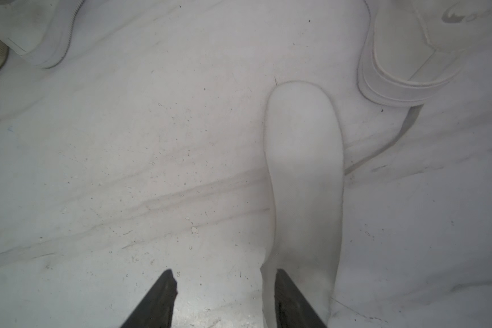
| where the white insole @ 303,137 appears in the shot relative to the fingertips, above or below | above |
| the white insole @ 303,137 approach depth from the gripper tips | 14.2 centimetres |
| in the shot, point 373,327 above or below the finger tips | below |
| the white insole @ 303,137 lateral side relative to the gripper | right |
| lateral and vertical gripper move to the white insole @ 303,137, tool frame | right 8.4 centimetres, up 2.5 centimetres |
